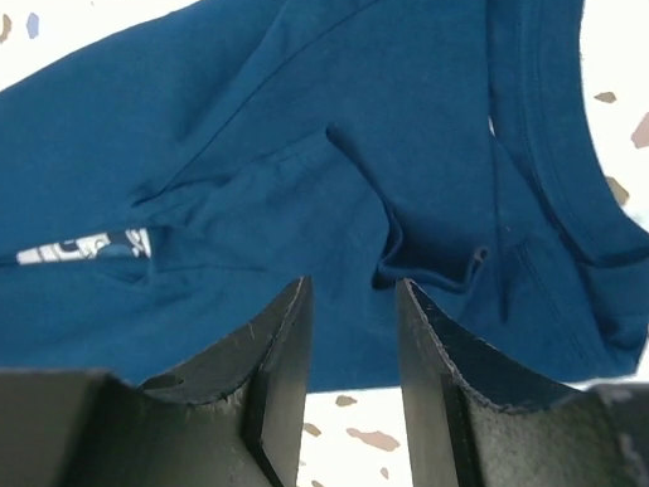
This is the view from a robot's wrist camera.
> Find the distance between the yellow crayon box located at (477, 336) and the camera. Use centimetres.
Not in view
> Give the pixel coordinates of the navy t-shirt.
(257, 110)
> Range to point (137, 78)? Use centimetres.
Around 26.6 cm
